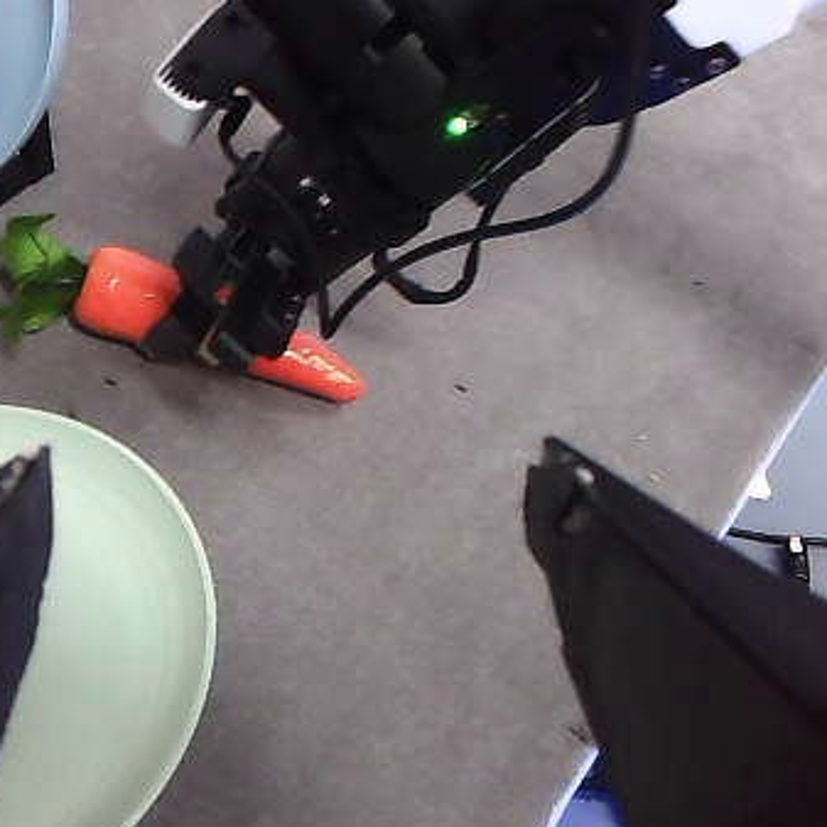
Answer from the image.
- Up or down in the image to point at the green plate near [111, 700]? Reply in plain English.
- Down, in its own frame.
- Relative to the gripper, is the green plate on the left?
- Yep.
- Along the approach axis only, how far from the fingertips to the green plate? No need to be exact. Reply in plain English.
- 9 inches in the pointing direction.
